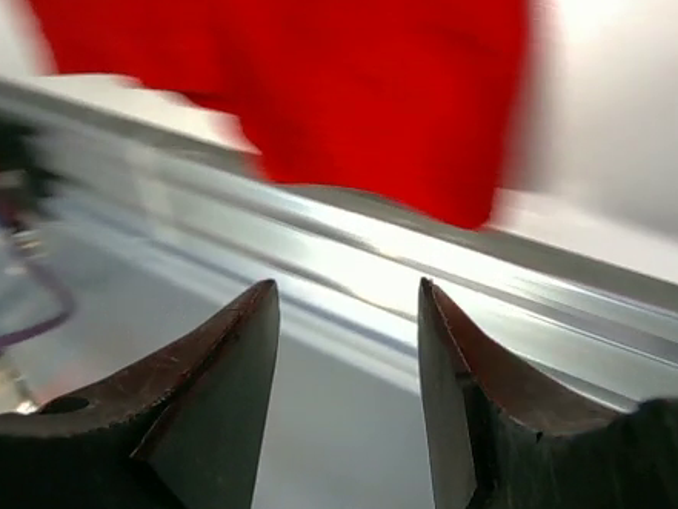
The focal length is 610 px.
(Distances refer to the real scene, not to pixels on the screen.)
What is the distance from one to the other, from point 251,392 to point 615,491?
0.09 metres

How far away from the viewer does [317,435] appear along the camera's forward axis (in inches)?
14.09

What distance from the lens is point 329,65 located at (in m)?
0.17

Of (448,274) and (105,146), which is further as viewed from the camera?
(105,146)

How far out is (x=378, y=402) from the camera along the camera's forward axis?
287 millimetres

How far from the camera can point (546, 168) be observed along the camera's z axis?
0.16 metres

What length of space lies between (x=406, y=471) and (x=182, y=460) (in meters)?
0.26

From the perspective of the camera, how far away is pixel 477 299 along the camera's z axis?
0.675 feet

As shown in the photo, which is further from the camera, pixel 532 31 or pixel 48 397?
pixel 48 397

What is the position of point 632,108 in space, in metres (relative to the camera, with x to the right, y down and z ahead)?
(0.068, -0.034, 0.136)

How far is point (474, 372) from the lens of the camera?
0.09 m

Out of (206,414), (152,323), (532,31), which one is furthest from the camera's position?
(152,323)

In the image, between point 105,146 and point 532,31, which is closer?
point 532,31

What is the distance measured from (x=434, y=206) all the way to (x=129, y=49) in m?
0.13

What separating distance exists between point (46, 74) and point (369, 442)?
24.7 centimetres

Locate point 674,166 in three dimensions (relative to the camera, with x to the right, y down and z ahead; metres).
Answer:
(0.079, -0.021, 0.138)

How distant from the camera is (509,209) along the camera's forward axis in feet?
0.58

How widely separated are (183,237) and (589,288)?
205 millimetres

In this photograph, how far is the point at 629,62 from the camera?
13.0cm

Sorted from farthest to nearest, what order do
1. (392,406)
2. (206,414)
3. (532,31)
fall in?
1. (392,406)
2. (532,31)
3. (206,414)

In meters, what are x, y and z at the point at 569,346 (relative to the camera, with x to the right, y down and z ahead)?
(0.074, 0.030, 0.192)

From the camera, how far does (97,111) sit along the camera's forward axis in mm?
292

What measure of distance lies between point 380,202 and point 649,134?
0.09m
